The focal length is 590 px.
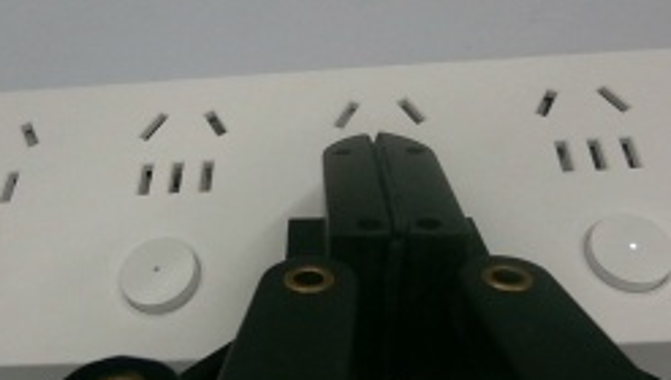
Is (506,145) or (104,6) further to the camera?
(104,6)

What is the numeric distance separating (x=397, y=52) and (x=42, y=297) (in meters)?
0.12

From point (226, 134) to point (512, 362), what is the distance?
0.276 ft

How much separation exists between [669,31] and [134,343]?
0.17 m

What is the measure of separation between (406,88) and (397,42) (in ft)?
0.19

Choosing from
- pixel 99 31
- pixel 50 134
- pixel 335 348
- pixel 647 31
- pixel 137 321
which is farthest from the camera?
pixel 99 31

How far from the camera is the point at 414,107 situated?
12.9 centimetres

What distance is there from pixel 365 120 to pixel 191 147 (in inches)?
1.49

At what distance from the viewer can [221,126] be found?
132 millimetres

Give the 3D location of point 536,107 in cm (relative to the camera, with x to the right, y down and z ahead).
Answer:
(4.3, -1.7, 12.6)

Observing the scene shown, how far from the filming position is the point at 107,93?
0.14 metres

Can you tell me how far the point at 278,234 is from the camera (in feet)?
0.37

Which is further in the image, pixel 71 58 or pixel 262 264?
pixel 71 58

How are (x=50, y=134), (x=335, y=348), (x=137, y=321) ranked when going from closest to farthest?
(x=335, y=348) → (x=137, y=321) → (x=50, y=134)

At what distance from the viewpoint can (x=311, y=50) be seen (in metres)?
0.19

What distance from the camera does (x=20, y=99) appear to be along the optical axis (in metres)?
0.14

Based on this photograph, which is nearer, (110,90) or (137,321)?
(137,321)

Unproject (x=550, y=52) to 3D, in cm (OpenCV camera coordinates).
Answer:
(6.4, -4.1, 17.8)

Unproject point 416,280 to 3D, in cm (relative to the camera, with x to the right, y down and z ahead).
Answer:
(1.2, 1.3, 8.3)

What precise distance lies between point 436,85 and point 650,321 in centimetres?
6.5

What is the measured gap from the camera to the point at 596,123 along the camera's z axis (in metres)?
0.12

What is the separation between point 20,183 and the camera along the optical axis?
0.408 feet

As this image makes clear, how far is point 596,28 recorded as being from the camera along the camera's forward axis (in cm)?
18.2
